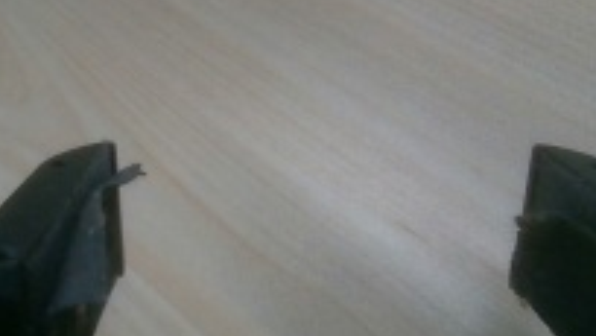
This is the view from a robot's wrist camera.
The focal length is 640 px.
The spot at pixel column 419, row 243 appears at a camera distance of 13.4 centimetres.
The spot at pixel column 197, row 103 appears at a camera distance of 15.9 centimetres.
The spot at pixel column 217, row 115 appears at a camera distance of 15.6 centimetres.
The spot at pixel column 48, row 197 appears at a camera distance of 7.8 centimetres.
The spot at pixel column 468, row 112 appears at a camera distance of 14.5 centimetres.
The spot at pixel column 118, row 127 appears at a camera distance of 16.0 centimetres.
